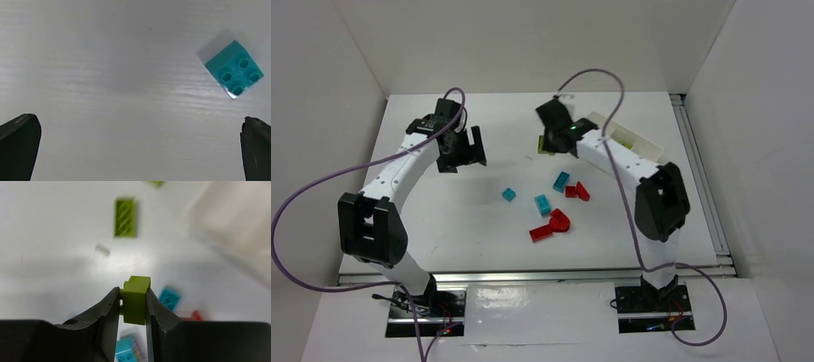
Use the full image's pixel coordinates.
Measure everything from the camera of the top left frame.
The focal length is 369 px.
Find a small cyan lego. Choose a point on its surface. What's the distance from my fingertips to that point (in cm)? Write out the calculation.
Where the fingertips would meet: at (134, 124), depth ≈ 14.9 cm
Small cyan lego: at (233, 68), depth ≈ 27.6 cm
Forward = object depth − fingertip depth = 27.6 − 14.9 = 12.7 cm
Right of the fingertips ≈ 6.9 cm
Down from the fingertips ≈ -2.7 cm
Straight-line distance = √(forward² + right² + down²) = √(12.7² + 6.9² + (-2.7)²) = 14.7 cm
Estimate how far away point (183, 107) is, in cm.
30.7
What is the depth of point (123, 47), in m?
0.27
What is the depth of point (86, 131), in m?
0.30
